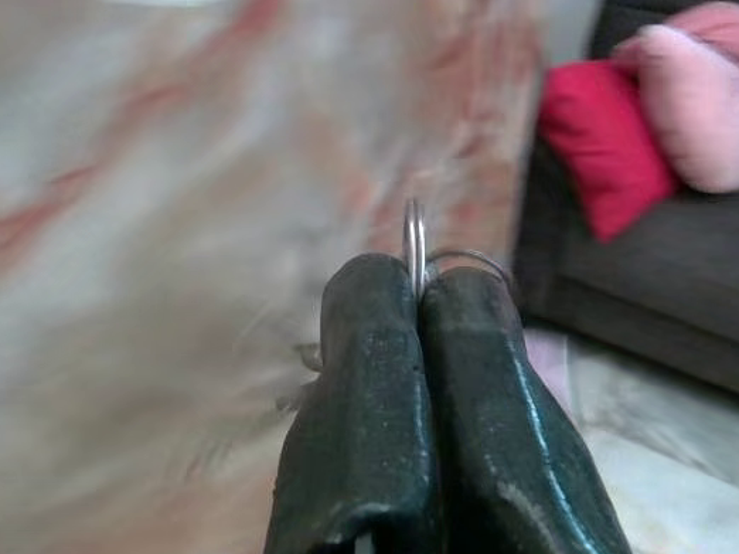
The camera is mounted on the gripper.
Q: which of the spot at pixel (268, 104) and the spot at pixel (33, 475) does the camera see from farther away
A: My answer is the spot at pixel (268, 104).
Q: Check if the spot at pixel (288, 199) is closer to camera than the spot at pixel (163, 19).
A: No
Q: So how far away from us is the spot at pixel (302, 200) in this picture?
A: It's roughly 11 in from the lens.
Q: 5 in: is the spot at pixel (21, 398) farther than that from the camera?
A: Yes
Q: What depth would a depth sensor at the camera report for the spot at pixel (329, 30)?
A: It's 10 in away.
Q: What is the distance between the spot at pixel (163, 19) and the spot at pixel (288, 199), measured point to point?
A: Looks like 4 in.
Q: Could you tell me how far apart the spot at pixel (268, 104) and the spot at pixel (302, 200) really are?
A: That's roughly 2 in.
